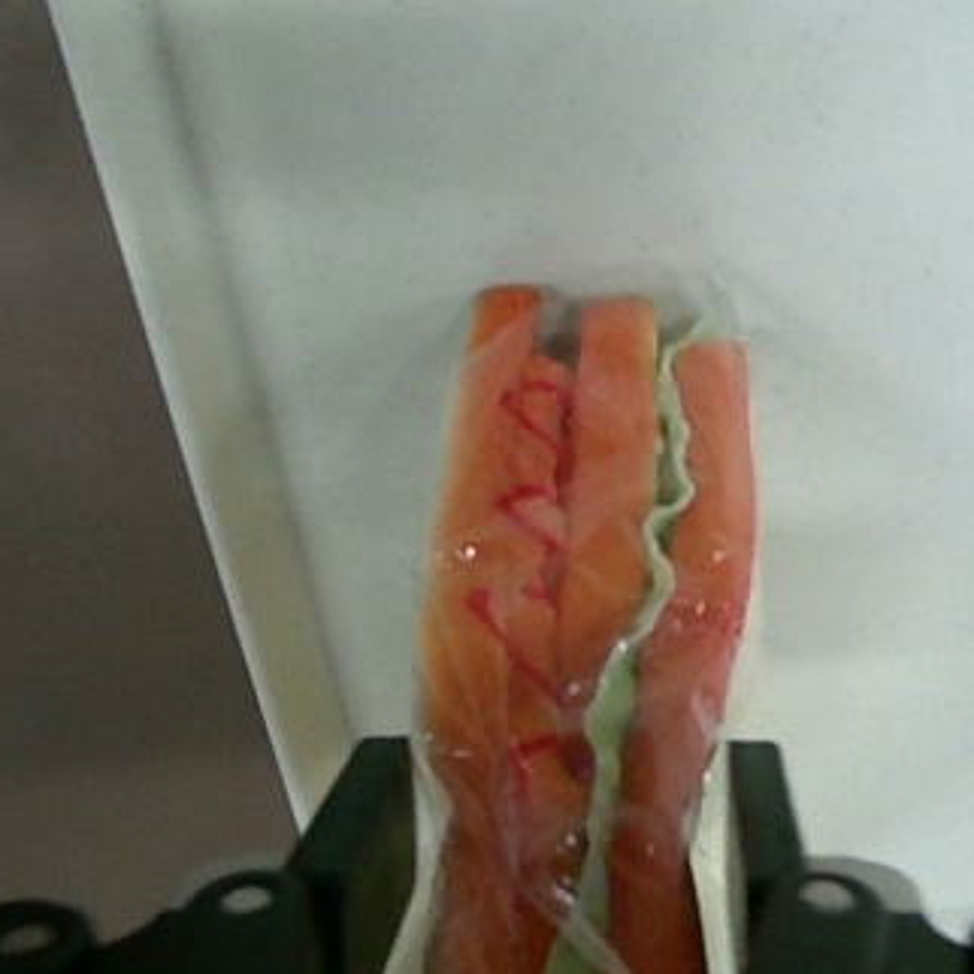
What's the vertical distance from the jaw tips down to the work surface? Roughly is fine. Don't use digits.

sixty-five millimetres

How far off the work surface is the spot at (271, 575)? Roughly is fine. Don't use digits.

zero millimetres

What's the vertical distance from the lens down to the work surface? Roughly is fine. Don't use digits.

one hundred ninety millimetres

